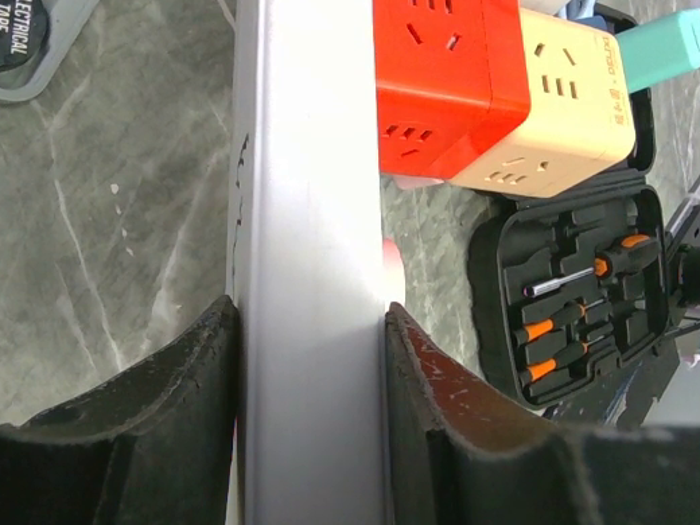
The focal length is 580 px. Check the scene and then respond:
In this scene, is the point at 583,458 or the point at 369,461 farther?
the point at 369,461

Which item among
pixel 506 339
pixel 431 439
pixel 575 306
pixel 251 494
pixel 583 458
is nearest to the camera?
pixel 583 458

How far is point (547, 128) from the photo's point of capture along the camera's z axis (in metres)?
0.20

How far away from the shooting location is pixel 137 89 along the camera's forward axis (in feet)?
0.88

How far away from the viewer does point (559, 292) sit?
0.45m

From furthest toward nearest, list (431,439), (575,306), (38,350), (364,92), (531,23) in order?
(575,306), (38,350), (531,23), (364,92), (431,439)

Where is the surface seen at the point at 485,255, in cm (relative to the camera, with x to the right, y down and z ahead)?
(9.2, -0.5, 40.0)

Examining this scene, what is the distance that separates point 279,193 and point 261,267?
17 mm

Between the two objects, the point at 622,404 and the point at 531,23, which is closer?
the point at 531,23

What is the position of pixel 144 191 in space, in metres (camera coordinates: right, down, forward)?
(-0.096, -0.033, 0.270)

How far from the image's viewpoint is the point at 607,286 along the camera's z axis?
494 millimetres

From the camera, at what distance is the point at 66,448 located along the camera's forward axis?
1.84 inches

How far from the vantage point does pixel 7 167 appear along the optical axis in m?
0.23

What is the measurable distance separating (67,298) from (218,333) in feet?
0.54

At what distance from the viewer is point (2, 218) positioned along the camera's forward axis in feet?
0.76

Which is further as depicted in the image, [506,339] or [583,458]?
[506,339]

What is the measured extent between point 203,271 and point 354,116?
0.572 feet

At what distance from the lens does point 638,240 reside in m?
0.51

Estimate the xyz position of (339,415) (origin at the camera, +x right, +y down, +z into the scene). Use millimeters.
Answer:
(-2, 31, 121)

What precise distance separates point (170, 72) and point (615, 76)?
0.20 metres

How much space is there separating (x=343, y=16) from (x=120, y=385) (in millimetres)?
102

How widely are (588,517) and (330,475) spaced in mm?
90

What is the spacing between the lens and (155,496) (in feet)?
0.23
